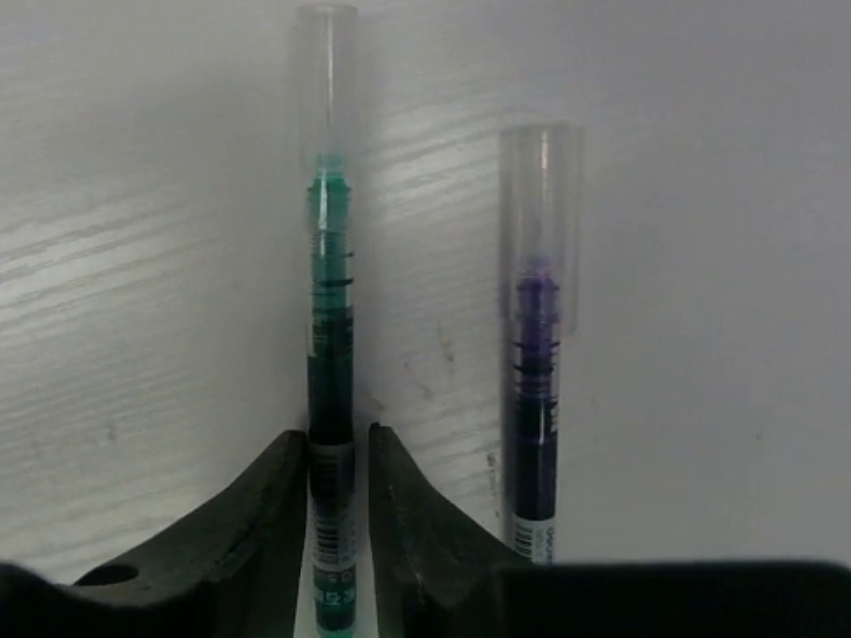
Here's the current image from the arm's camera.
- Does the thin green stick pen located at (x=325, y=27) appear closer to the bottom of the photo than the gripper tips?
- No.
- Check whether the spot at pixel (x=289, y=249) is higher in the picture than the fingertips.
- Yes.
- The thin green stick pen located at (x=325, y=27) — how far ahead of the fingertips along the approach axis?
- 0.056 m along the approach axis.
